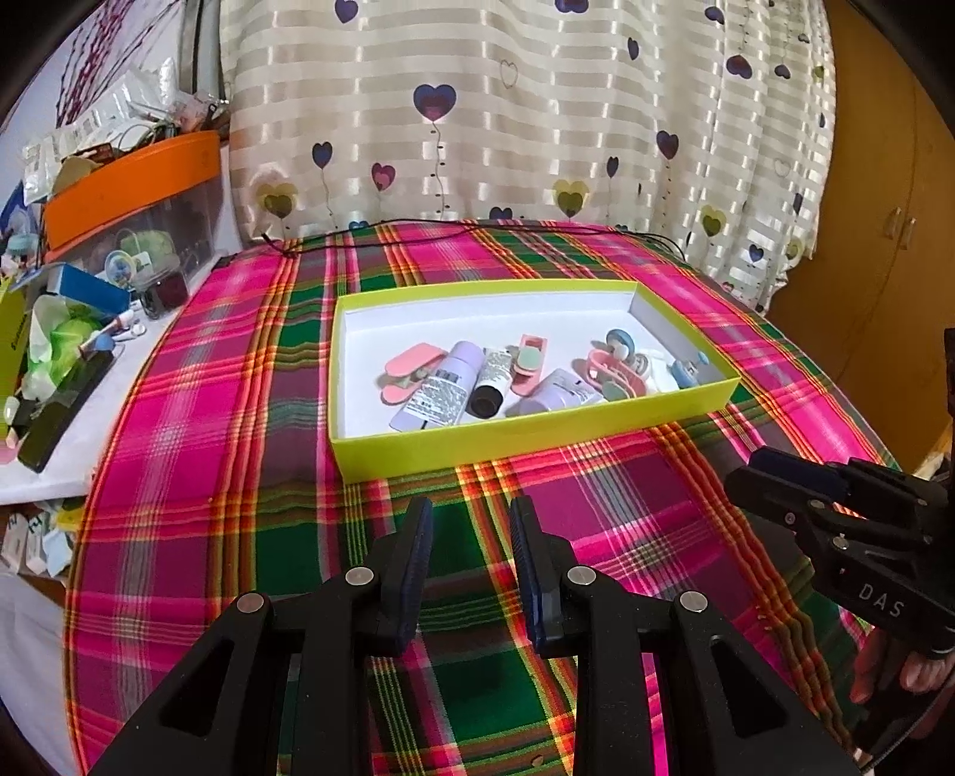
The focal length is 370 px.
I'd like to know the width of the pink clip at (409, 368).
About 1 inch across.

Looking at this photo, is the pink clip at (409, 368) or the shallow yellow-green box at (376, 324) farther from where the picture was taken?
The shallow yellow-green box is the more distant one.

Please tell me how long the pink clip at (409, 368) is.
2 inches or so.

